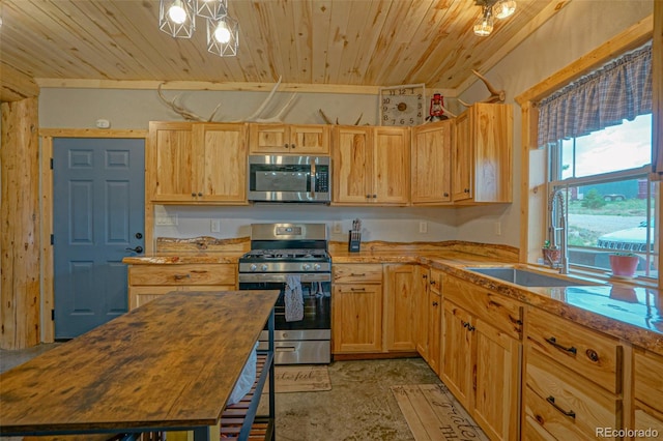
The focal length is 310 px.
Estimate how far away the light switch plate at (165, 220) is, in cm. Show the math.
Endpoints: (154, 221), (178, 221)
True span ≈ 24.6 cm
Apparent span = 178 − 154 = 24 px
Distance = focal length × true span ÷ apparent span = 310 × 24.6 ÷ 24 = 317.8 cm
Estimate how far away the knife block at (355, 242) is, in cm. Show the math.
Endpoints: (354, 230), (353, 252)
True span ≈ 23.8 cm
Apparent span = √((354 − 353)² + (252 − 230)²) = 22 px
Distance = focal length × true span ÷ apparent span = 310 × 23.8 ÷ 22 = 335.4 cm
